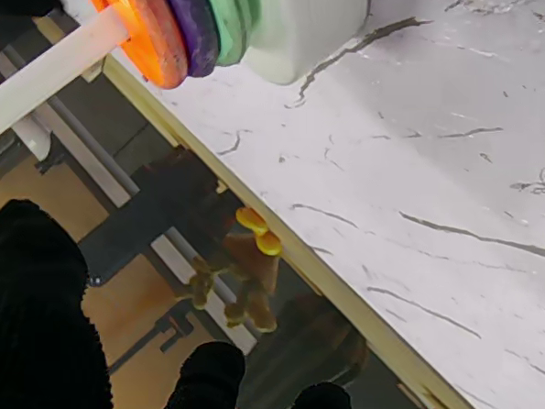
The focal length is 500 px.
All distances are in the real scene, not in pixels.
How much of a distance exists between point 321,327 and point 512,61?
1.905 ft

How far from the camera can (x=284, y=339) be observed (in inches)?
26.75

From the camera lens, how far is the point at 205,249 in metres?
0.750

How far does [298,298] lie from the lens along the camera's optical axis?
2.288 feet

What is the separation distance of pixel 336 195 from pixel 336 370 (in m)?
0.412

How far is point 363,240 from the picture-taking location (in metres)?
0.322

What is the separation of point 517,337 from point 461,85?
0.449 ft

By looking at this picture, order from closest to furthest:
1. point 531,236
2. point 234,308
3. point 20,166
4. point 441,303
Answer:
point 531,236
point 441,303
point 234,308
point 20,166

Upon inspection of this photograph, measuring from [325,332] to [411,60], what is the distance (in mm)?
552

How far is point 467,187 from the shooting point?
0.188 m

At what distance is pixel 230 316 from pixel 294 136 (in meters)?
0.455

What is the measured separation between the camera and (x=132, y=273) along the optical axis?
2.471 feet

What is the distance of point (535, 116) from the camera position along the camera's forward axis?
5.50 inches

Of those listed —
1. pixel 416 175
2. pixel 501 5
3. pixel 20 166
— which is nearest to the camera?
pixel 501 5

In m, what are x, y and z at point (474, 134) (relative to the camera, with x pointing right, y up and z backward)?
(0.066, 0.023, -0.166)

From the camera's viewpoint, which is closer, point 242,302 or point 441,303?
point 441,303

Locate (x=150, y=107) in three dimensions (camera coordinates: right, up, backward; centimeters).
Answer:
(-20.0, 15.6, -83.9)

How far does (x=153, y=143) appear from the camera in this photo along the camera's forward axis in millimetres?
837

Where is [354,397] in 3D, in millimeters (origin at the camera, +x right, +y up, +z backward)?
(107, -253, -636)

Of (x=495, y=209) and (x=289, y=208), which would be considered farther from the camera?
(x=289, y=208)

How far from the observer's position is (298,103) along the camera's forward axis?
0.265 meters

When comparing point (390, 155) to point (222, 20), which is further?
point (390, 155)

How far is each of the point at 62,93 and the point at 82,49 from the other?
83.2 centimetres
